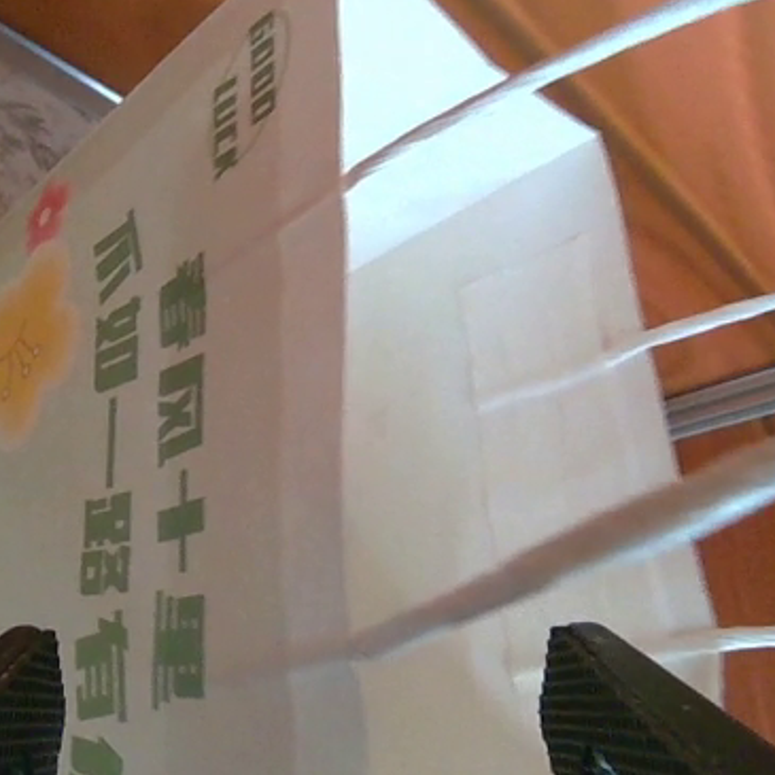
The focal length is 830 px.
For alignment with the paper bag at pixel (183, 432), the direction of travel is left.
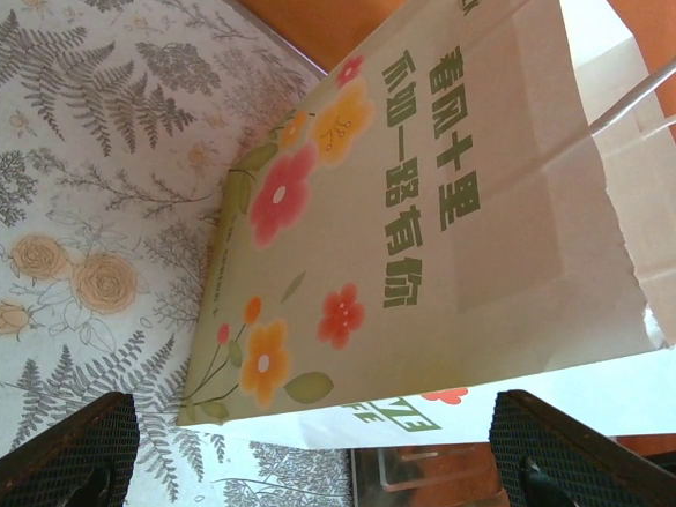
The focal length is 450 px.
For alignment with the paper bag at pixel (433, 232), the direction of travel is right.
